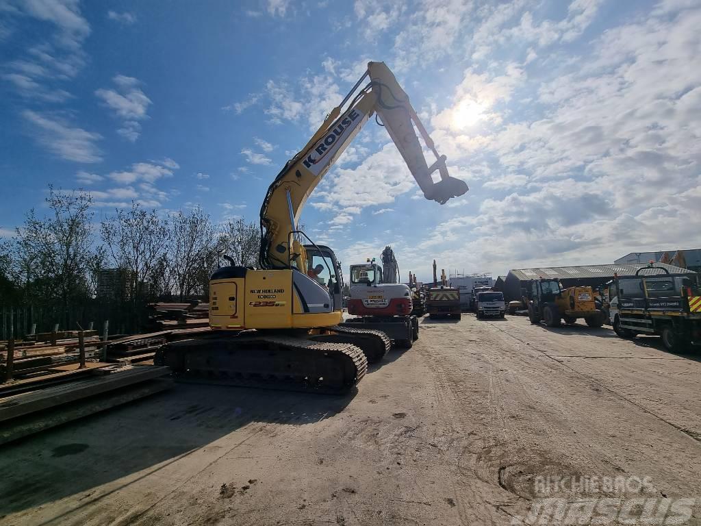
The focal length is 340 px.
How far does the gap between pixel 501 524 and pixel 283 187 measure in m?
6.99

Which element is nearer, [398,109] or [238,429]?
[238,429]

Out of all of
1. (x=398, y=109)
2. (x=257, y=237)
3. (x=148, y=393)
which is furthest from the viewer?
(x=257, y=237)

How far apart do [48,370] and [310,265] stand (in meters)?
5.42

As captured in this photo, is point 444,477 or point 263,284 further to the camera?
point 263,284

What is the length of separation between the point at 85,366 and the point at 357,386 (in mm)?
5386

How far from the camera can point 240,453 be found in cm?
399

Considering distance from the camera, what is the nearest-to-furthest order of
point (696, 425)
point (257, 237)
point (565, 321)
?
point (696, 425) → point (565, 321) → point (257, 237)

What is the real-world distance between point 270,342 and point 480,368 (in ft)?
16.9

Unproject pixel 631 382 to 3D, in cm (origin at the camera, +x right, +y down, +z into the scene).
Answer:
(552, 235, 670)

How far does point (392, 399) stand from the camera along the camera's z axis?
5.93 m

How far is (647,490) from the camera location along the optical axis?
3.07 meters

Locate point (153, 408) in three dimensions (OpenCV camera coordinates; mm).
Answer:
(-3369, 2481, 5816)

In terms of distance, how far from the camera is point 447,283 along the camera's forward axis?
123ft

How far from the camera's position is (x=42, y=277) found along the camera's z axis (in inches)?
584

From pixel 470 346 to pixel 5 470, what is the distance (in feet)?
37.4

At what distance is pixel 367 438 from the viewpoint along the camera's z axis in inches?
170

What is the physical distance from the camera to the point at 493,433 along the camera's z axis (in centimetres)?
437

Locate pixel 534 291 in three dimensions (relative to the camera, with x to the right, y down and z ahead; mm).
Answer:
(10736, 1653, 19844)

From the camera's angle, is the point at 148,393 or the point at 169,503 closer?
the point at 169,503

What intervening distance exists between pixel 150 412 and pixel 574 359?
386 inches

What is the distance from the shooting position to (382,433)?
4.45m

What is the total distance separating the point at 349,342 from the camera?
8219 millimetres
